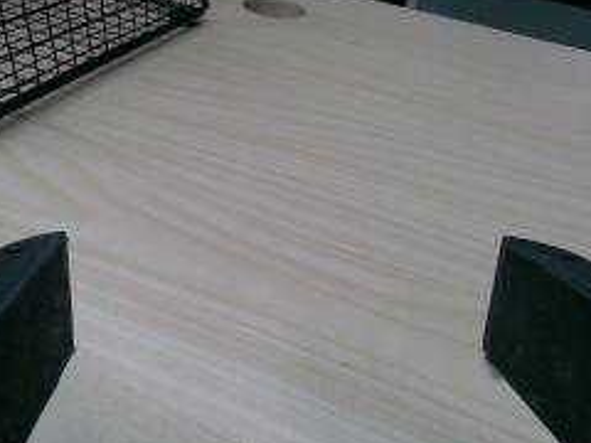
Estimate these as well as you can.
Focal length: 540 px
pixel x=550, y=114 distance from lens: 32.9 cm
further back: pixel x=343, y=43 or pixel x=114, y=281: pixel x=343, y=43
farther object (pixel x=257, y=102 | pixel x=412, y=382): pixel x=257, y=102
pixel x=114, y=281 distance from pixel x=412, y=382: 9.5 cm
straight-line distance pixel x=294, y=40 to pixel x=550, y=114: 16.1 cm
